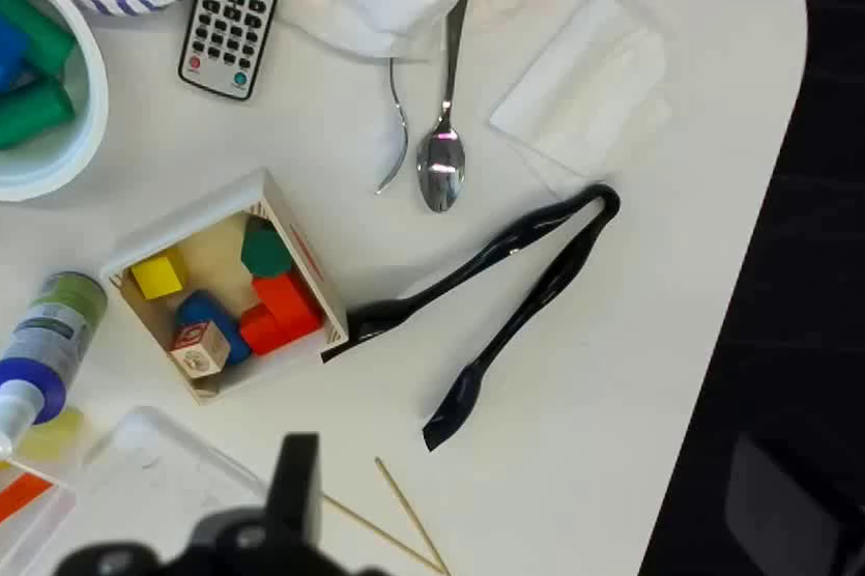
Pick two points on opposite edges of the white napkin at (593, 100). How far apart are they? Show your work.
Real size ≈ 10.5 cm
Edges: (543, 50), (637, 144)
Size in the image = √((637 - 543)² + (144 - 50)²) = 133 px
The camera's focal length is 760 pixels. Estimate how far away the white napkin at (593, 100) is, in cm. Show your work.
Distance = focal length · real size / size in the image = 760 · 10.5 / 133 = 60.0 cm
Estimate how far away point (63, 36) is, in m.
0.476
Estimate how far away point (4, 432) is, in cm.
44.7
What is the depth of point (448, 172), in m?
0.559
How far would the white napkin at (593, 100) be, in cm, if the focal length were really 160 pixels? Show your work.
Distance = focal length · real size / size in the image = 160 · 10.5 / 133 = 12.6 cm
